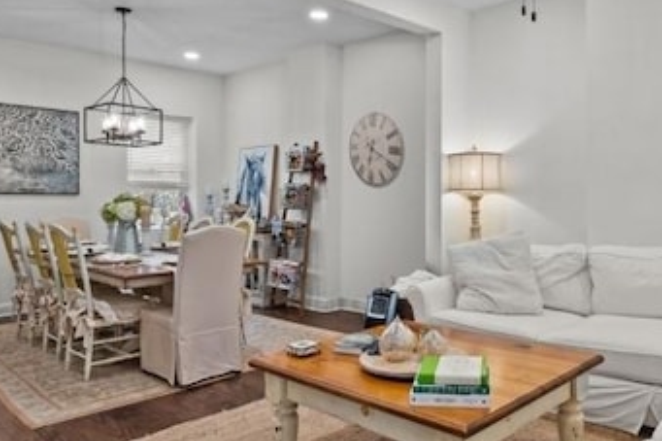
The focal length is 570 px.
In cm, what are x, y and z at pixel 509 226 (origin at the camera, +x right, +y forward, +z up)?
(150, 459, -5)

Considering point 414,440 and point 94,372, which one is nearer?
point 414,440

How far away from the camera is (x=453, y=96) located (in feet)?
15.3

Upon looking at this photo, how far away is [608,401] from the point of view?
269cm

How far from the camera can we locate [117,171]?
6953mm

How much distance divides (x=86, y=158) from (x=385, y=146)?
335 centimetres

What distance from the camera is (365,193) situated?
5.84m

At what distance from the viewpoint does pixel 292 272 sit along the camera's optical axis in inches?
239

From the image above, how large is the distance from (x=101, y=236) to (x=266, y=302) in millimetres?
2028

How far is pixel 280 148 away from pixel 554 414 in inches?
182

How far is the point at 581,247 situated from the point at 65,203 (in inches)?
212

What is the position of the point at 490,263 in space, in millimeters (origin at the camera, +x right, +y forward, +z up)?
(1010, 3484, -269)

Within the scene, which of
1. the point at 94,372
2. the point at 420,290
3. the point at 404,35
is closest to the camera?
the point at 420,290

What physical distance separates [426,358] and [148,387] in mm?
2210

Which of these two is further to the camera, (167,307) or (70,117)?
(70,117)

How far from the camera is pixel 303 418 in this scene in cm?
308

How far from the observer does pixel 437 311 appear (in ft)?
11.3

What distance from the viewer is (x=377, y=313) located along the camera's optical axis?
354 centimetres

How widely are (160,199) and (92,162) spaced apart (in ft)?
3.05

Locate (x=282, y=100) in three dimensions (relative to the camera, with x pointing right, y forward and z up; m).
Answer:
(-0.52, 6.78, 1.41)

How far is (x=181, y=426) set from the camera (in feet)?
10.3

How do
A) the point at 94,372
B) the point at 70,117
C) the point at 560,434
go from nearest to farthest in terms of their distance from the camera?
the point at 560,434 < the point at 94,372 < the point at 70,117
